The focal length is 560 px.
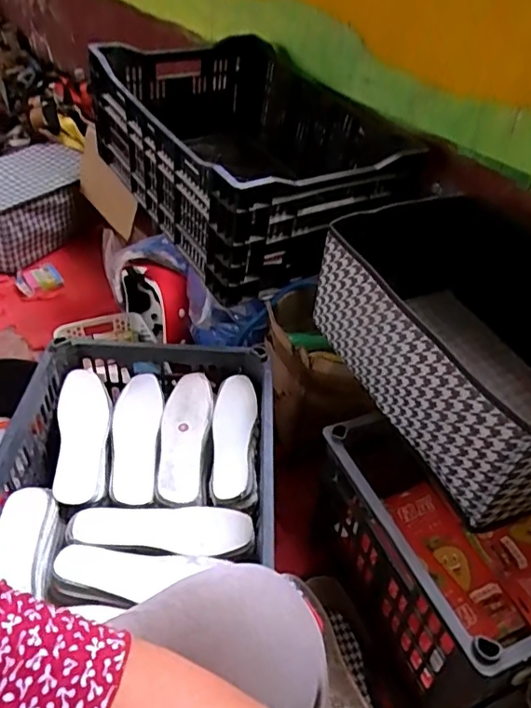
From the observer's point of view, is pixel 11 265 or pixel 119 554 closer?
pixel 119 554

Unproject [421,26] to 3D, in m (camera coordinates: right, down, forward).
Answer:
(0.284, -0.595, 1.013)

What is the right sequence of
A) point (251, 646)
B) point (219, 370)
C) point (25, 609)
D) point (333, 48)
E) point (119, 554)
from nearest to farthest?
point (25, 609)
point (251, 646)
point (119, 554)
point (219, 370)
point (333, 48)

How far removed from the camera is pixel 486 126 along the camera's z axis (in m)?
0.92

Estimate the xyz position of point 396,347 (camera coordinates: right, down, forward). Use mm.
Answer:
(163, -8, 693)

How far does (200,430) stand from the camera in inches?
32.27

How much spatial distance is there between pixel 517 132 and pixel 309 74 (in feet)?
1.64

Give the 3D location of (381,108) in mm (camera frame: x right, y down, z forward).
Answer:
(225, -476, 1081)

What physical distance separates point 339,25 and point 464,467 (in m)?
0.87

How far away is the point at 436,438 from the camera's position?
0.67 m

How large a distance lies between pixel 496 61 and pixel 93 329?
0.95 m

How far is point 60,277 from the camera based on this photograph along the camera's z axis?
149.6cm

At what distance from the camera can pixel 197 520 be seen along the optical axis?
2.365ft

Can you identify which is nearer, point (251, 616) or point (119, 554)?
point (251, 616)

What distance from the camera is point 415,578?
0.64m

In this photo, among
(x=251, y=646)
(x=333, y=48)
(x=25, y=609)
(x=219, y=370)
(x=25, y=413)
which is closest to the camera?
(x=25, y=609)

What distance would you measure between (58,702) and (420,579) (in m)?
0.46

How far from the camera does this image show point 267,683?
34.3 cm

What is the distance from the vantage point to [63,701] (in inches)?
10.80

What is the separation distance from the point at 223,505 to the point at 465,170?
0.75m

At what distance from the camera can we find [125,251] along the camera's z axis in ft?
4.06

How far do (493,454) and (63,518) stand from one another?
0.53 meters
